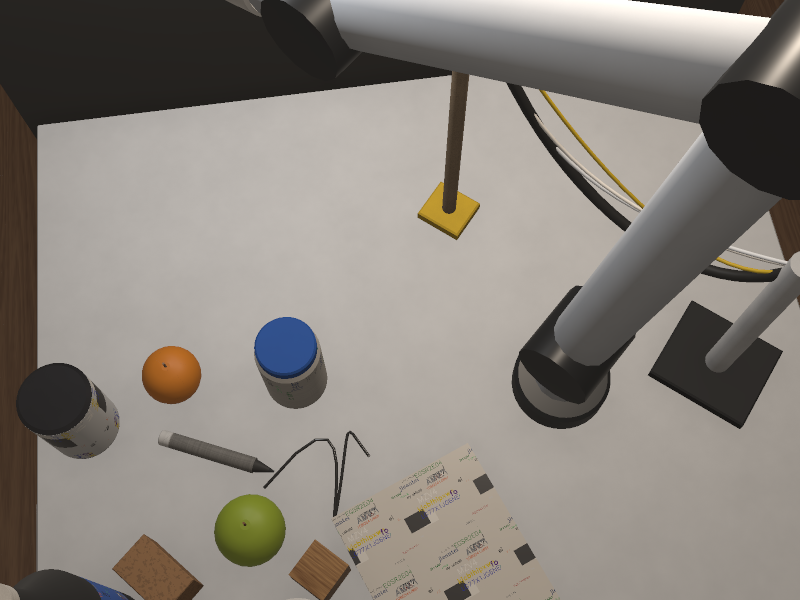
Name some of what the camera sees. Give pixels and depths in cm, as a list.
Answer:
- jar (290,362): 96.2 cm
- box (156,573): 94.8 cm

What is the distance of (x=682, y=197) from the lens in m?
0.600

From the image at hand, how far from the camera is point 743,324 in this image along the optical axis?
3.114 ft

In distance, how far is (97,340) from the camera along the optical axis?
3.598ft

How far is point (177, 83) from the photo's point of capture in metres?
1.165

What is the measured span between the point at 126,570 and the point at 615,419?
0.528 meters

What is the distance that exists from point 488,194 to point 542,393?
263mm

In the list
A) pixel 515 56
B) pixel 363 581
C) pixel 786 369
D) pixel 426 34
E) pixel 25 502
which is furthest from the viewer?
pixel 25 502

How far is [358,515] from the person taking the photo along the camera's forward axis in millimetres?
1011

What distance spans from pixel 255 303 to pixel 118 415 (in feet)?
0.634

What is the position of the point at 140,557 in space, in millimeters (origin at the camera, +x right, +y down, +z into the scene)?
(-253, 251, 954)

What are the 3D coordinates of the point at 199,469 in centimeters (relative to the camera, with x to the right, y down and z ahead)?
(-21.4, 18.1, 104.1)

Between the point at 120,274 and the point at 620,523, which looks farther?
the point at 120,274

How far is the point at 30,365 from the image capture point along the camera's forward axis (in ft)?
6.209

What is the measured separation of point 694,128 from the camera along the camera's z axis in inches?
47.10

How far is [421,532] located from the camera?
100.4 centimetres

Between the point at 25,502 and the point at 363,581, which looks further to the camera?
the point at 25,502

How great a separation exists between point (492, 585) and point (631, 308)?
373mm
